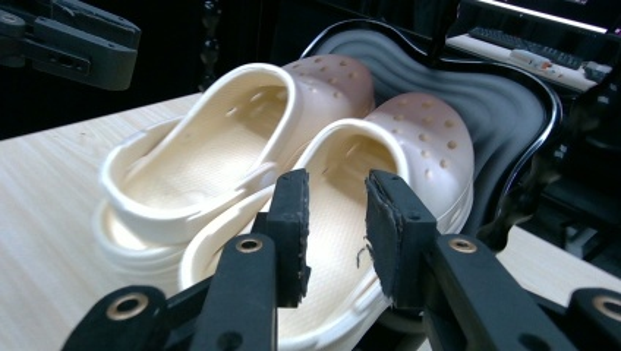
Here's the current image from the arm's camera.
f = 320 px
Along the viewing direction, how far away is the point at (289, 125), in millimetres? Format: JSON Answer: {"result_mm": 199}
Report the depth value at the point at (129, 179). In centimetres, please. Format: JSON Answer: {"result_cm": 20.6}
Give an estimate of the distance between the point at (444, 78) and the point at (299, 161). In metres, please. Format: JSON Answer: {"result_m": 0.237}
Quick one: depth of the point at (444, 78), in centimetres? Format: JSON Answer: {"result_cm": 34.6}
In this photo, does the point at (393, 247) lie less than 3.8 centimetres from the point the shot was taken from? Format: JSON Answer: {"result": false}
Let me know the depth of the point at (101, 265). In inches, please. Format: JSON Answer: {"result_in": 12.2}
